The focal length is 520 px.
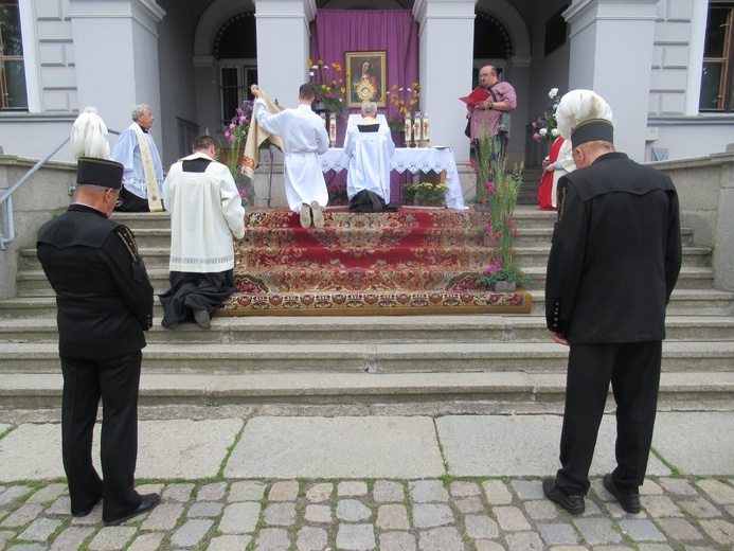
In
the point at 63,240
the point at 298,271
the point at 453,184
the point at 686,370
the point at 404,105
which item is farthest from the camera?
the point at 404,105

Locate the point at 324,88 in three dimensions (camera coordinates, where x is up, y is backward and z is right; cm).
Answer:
(303, -847, -69)

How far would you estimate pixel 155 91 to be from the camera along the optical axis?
29.6ft

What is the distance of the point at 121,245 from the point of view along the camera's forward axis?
256cm

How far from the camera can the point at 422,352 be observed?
437 centimetres

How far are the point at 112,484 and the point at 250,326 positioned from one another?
2069 mm

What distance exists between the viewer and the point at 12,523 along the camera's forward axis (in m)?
2.71

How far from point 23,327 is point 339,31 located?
23.8ft

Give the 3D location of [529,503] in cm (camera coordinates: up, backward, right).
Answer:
(-124, -283, 88)

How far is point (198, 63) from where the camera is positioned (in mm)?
11945

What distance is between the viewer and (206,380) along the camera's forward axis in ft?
13.8

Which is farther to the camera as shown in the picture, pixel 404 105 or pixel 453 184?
pixel 404 105

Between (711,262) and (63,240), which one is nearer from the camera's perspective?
(63,240)

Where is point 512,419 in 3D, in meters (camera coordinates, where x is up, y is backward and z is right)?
(-1.05, -3.82, 1.06)

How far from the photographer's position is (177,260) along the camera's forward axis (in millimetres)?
4934

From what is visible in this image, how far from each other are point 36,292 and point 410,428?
13.7 ft

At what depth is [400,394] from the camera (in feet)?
13.3

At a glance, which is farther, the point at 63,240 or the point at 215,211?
the point at 215,211

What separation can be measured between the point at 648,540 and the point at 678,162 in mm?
4738

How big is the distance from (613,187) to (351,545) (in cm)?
214

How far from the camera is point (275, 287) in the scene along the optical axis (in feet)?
17.2

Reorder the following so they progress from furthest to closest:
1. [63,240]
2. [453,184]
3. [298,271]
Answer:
1. [453,184]
2. [298,271]
3. [63,240]

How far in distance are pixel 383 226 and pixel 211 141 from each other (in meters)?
2.11
